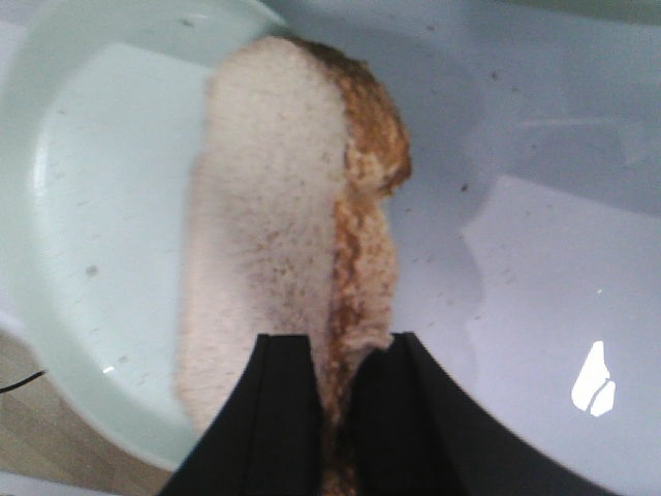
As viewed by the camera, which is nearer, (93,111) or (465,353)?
(465,353)

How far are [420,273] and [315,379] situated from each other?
0.09 m

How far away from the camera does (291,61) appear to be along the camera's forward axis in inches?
5.26

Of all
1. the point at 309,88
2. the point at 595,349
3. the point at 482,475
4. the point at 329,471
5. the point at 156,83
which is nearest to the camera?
the point at 482,475

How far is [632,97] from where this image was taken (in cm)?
13.9

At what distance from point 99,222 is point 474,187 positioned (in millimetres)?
161

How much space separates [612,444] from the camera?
0.16 m

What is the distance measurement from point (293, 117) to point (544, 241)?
0.277 ft

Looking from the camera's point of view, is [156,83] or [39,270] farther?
[39,270]

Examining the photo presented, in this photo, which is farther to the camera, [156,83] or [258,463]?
[156,83]

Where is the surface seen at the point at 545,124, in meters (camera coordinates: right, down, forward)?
(0.064, -0.032, 0.149)

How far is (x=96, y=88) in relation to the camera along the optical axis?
212 mm

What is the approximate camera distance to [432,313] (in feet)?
0.56

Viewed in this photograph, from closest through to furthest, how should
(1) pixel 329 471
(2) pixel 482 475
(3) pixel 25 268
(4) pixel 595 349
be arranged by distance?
(2) pixel 482 475 → (1) pixel 329 471 → (4) pixel 595 349 → (3) pixel 25 268

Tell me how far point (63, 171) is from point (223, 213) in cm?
12.3

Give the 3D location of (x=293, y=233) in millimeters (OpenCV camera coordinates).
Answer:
(-8, -1, 128)

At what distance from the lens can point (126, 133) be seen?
21.1cm

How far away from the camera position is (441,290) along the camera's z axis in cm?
17.0

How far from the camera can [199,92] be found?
19.1 cm

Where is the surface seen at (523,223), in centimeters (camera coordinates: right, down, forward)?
(6.0, -0.4, 15.6)

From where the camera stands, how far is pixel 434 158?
0.16 m

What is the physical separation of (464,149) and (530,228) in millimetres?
32

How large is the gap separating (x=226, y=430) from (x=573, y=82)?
130mm
